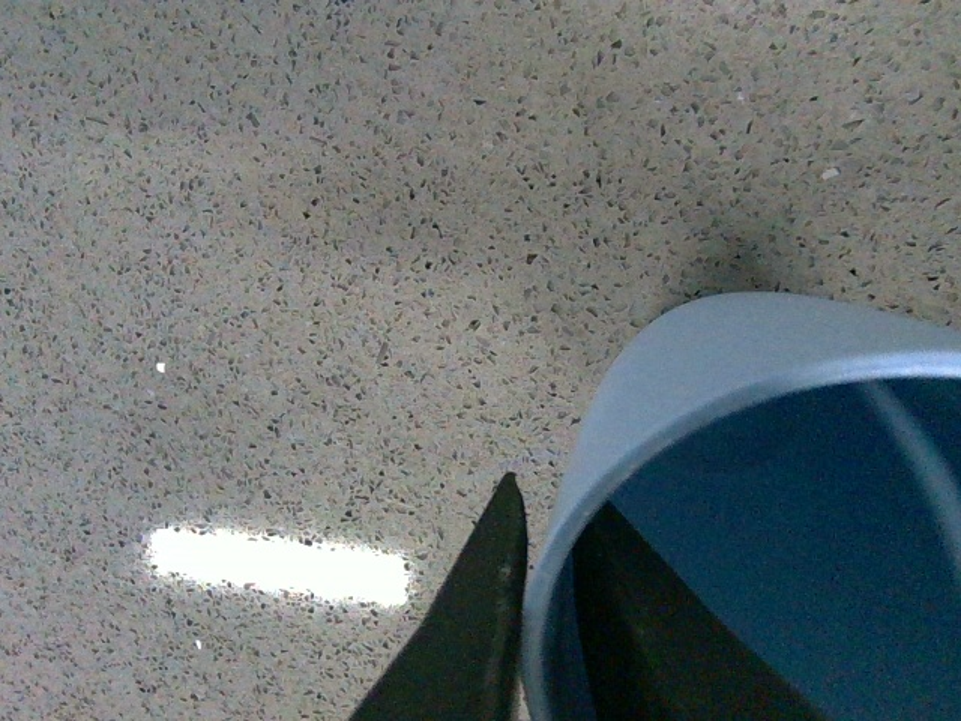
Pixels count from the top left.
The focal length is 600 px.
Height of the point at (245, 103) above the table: 0 millimetres
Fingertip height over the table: 75 millimetres
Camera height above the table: 172 millimetres
